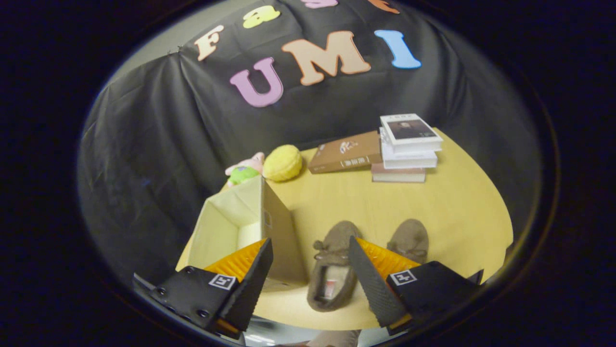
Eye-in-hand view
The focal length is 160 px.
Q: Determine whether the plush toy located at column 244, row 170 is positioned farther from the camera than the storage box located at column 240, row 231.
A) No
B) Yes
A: B
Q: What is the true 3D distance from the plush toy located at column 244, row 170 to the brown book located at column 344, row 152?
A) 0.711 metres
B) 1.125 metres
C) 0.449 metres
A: C
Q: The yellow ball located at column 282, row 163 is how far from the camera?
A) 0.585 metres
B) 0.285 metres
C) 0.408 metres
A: A
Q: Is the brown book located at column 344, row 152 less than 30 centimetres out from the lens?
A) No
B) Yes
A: A
